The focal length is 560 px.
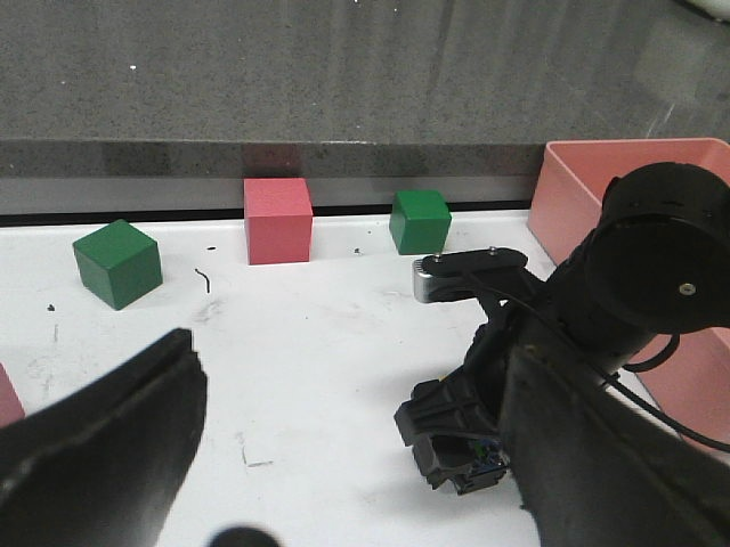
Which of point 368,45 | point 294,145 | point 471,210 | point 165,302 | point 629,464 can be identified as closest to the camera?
point 629,464

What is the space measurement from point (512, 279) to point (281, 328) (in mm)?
223

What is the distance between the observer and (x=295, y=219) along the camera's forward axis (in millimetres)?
517

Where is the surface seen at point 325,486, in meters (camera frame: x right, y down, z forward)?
(-0.028, 0.164, 0.388)

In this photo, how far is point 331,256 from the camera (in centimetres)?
56.9

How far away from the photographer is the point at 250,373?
1.475 ft

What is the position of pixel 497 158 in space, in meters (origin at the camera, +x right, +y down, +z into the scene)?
(0.144, -0.098, 0.612)

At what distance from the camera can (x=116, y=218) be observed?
0.57 metres

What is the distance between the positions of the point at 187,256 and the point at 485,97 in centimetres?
39.7

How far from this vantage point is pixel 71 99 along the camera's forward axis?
1.797 ft

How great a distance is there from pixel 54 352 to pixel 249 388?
0.508 ft

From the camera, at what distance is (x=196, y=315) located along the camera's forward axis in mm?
489

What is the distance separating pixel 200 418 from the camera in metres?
0.11

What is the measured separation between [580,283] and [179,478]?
211 millimetres

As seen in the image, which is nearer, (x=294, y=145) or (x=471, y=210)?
(x=294, y=145)

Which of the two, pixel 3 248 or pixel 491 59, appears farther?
pixel 491 59

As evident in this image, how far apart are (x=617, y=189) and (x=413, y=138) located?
0.35 m

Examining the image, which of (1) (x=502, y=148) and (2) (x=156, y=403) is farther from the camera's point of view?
(1) (x=502, y=148)

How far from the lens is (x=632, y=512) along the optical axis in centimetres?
7.5

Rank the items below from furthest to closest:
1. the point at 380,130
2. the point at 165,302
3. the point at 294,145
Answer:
the point at 380,130 > the point at 294,145 > the point at 165,302

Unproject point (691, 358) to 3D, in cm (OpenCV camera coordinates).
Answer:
(24.9, 8.4, 43.0)

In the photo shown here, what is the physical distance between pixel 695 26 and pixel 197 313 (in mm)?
1048

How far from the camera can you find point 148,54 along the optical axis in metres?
0.65
